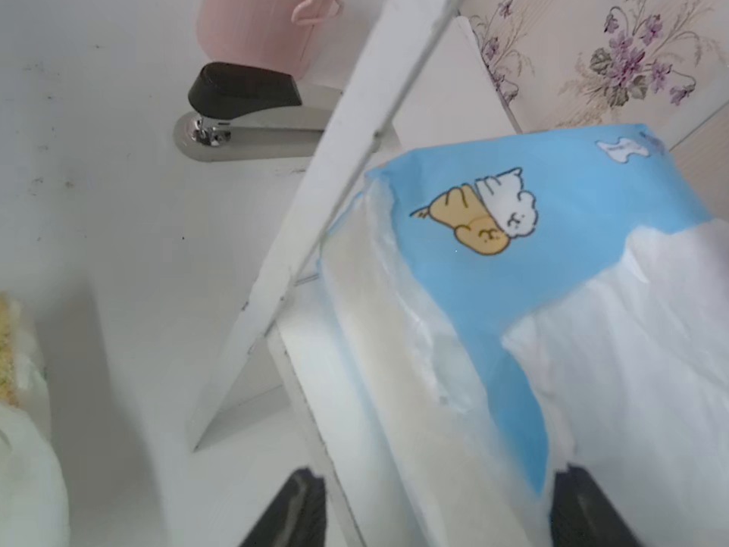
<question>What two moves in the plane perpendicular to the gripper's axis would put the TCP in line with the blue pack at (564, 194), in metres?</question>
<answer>Right: 0.039 m, then up: 0.021 m.</answer>
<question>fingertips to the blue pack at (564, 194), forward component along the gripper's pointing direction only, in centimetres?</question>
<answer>7.8 cm.</answer>
